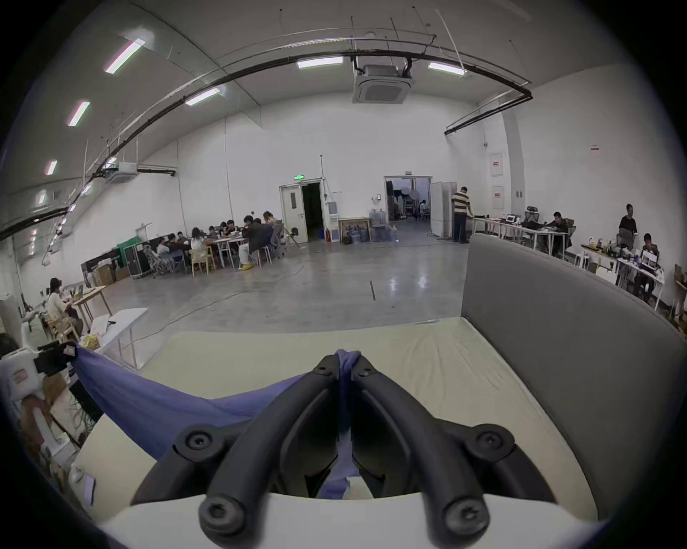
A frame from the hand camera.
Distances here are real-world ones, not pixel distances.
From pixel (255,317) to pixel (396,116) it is 7383 millimetres.
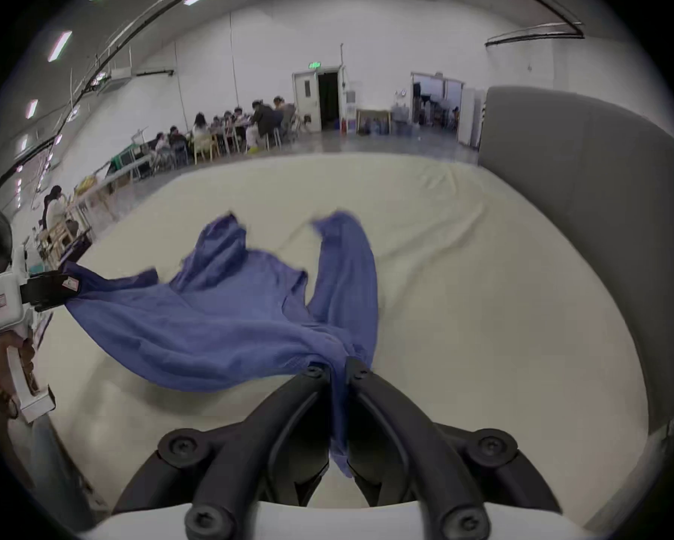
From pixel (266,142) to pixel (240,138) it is 993 millimetres.
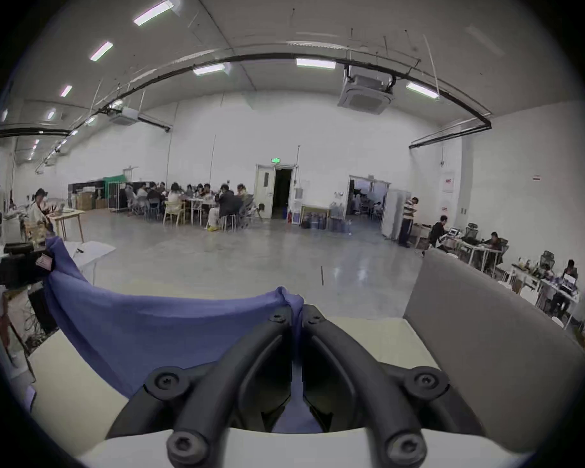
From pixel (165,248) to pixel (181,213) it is 2347 millimetres.
